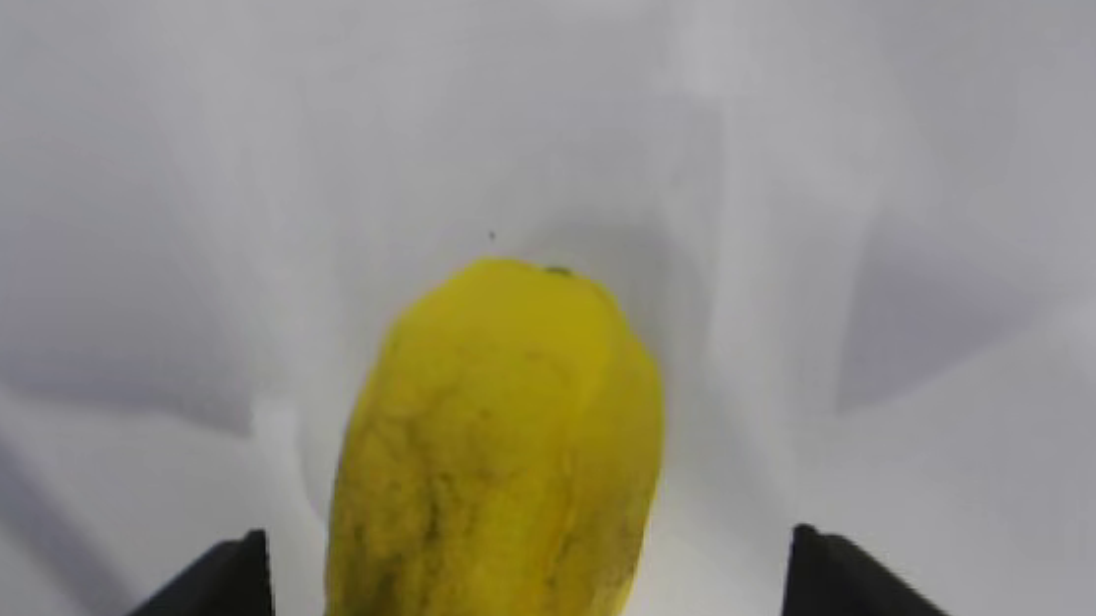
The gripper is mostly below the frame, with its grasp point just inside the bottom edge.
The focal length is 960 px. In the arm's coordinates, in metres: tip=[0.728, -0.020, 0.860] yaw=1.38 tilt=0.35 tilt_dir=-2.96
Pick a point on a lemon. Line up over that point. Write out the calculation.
Lemon: pixel (492, 502)
Where the gripper would land: (522, 603)
Offset right in the picture ~ -0.003 m
Offset up in the picture ~ 0.014 m
Picture right, in the arm's axes = (cos(yaw), sin(yaw)) = (cos(1.38), sin(1.38)) = (0.190, 0.982)
Picture up, in the arm's axes = (-sin(yaw), cos(yaw)) = (-0.982, 0.190)
Move = offset right * picture right + offset up * picture up = -0.003 * (0.190, 0.982) + 0.014 * (-0.982, 0.190) = (-0.014, 0.000) m
Target = tip + move = (0.728, -0.020) + (-0.014, 0.000) = (0.714, -0.020) m
Distance to move = sqrt((-0.014)**2 + 0.000**2) = 0.014 m
Lined up already (within 0.02 m)? 0.014 < 0.02, so yes
